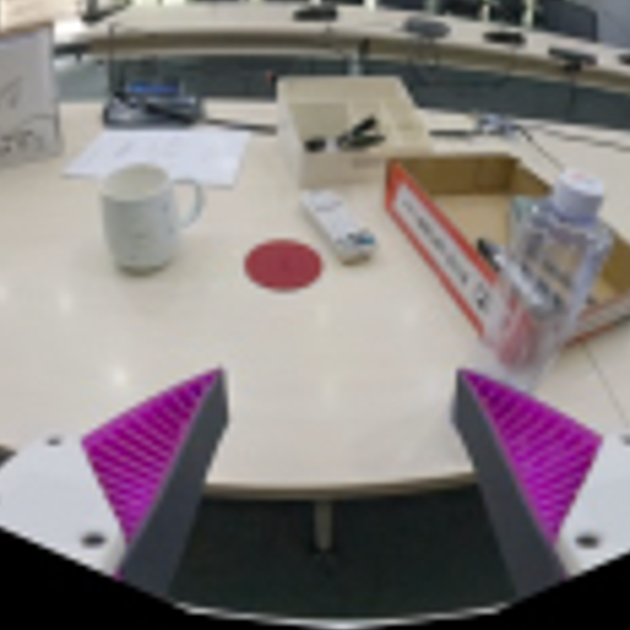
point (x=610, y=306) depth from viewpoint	43cm
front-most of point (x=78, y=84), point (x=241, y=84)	Point (x=241, y=84)
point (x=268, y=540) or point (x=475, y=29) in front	Point (x=268, y=540)
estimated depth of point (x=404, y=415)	41cm
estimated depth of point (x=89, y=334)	45cm
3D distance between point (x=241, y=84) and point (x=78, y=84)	234cm
